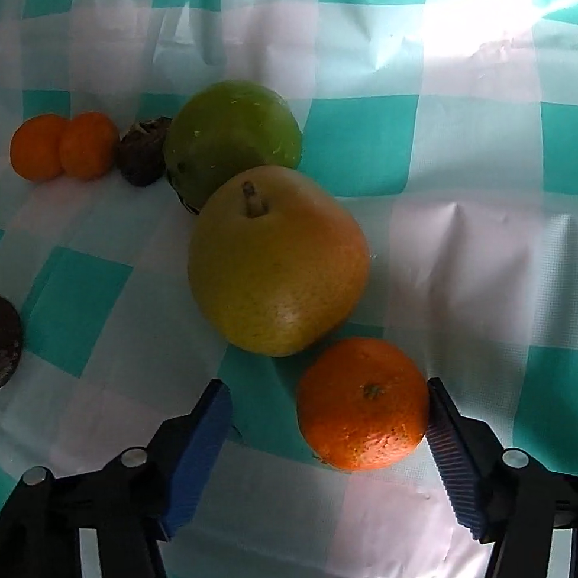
Can you estimate how wide the yellow pear at x=279, y=257 actually is? Use a full sentence.
The true width of the yellow pear at x=279, y=257 is 5.4 cm.
how far the small dark fruit at x=138, y=155 from the yellow pear at x=279, y=257
Use a full sentence.
The vector from the small dark fruit at x=138, y=155 to the yellow pear at x=279, y=257 has a length of 13.0 cm.
